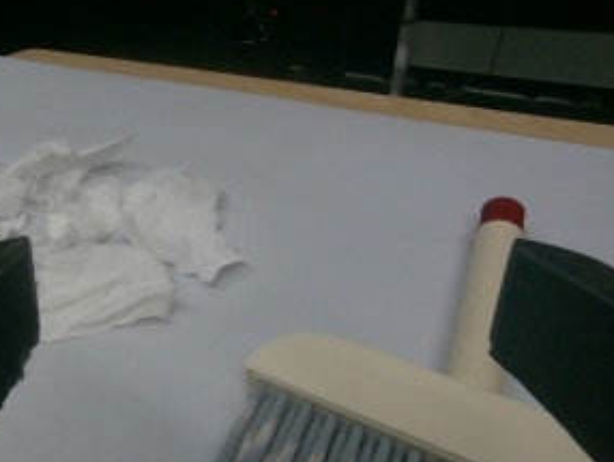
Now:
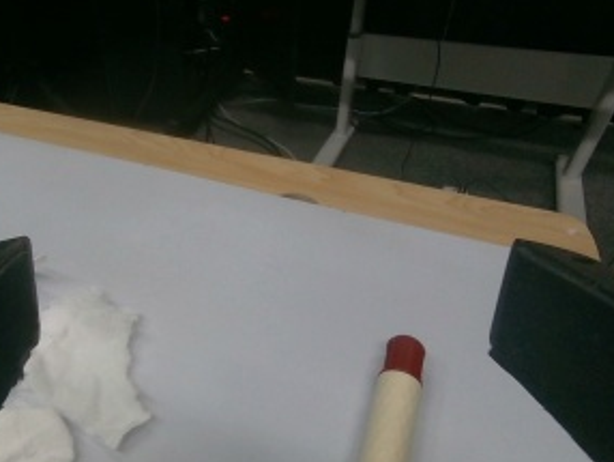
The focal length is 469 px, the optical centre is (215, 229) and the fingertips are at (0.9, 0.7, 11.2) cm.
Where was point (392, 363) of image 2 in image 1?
[491, 217]
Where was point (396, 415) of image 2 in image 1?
[500, 250]
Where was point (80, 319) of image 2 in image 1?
[167, 186]
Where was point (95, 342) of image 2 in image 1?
[183, 206]
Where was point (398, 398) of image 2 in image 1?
[501, 239]
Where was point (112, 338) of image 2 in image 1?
[200, 202]
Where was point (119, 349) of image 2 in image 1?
[207, 210]
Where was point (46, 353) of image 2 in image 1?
[135, 214]
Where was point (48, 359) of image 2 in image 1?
[138, 219]
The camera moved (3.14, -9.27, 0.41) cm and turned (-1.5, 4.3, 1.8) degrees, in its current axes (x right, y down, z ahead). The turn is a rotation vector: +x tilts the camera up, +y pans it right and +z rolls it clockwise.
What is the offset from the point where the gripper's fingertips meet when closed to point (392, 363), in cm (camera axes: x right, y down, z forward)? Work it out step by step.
Same point in image 1: (491, 217)
Lens distortion: small
With the camera's turn undone = (491, 217) rotated by (1.5, -4.3, -1.8) degrees = (445, 198)
Shift in y = 198 - 363 = -165 px
Pixels from centre = 198 - 229 = -31 px
Depth = (focal length * move down - pixels from centre * move ahead) / shift = (469 * (-9.27) - (-31) * 0.41) / (-165) = (-4347.63 - (-12.71)) / (-165) = -4334.92 / (-165) = 26.3 cm
Right of the camera = (x - centre x) * depth / focal length = (392 - 215) * 26.3 / 469 = 9.9 cm
Down from the camera = (y - centre y) * depth / focal length = (363 - 229) * 26.3 / 469 = 7.5 cm
Offset = (right, down, depth) - fingertips = (9.9, 7.5, 26.3) - (0.9, 0.7, 11.2) = (9.0, 6.8, 15.1) cm
Between the fingers? no
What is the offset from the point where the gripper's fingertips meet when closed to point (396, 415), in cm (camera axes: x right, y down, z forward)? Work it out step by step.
Same point in image 1: (500, 250)
Lens distortion: small
With the camera's turn undone = (500, 250) rotated by (1.5, -4.3, -1.8) degrees = (454, 229)
Shift in y = 229 - 415 = -186 px
Pixels from centre = 229 - 229 = 0 px
Depth = (focal length * move down - pixels from centre * move ahead) / shift = (469 * (-9.27) - 0 * 0.41) / (-186) = (-4347.63 - 0) / (-186) = -4347.63 / (-186) = 23.4 cm
Right of the camera = (x - centre x) * depth / focal length = (396 - 215) * 23.4 / 469 = 9.0 cm
Down from the camera = (y - centre y) * depth / focal length = (415 - 229) * 23.4 / 469 = 9.3 cm
Offset = (right, down, depth) - fingertips = (9.0, 9.3, 23.4) - (0.9, 0.7, 11.2) = (8.1, 8.6, 12.2) cm
Between the fingers? no
